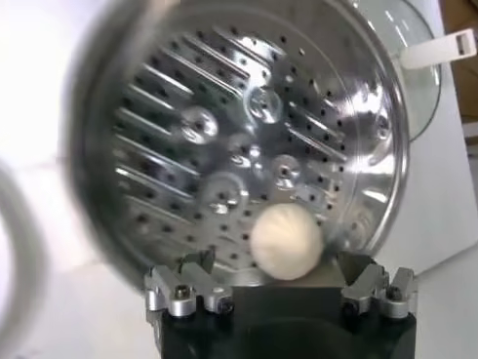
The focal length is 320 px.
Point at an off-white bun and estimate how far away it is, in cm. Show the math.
Position in the image: (285, 239)
Edges: (268, 207), (302, 275)
Apparent size = √((302 - 268)² + (275 - 207)²) = 76 px
Real size ≈ 7.7 cm
Depth = focal length · real size / apparent size = 320 · 7.7 / 76 = 32.4 cm
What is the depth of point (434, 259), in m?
0.65
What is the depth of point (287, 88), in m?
0.34
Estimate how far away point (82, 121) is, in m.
0.24
